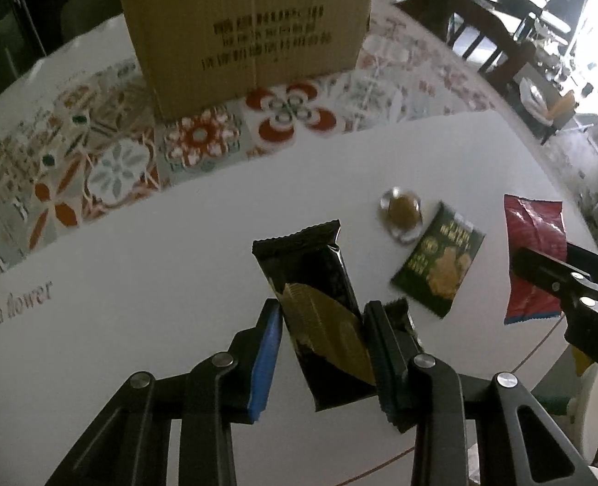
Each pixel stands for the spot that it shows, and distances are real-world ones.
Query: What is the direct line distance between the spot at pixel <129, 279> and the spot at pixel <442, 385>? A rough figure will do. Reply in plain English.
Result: The distance from the spot at pixel <129, 279> to the spot at pixel <442, 385> is 212 mm.
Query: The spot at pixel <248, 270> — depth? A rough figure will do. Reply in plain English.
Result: The camera is separated from the spot at pixel <248, 270> by 196 mm.
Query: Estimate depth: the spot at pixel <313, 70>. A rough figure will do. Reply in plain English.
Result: The camera is separated from the spot at pixel <313, 70> by 266 mm.
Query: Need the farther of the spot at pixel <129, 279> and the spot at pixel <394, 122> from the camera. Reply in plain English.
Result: When the spot at pixel <129, 279> and the spot at pixel <394, 122> are compared by camera distance, the farther is the spot at pixel <394, 122>.
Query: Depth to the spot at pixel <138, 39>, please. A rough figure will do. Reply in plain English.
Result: From the look of it, the spot at pixel <138, 39> is 148 mm from the camera.
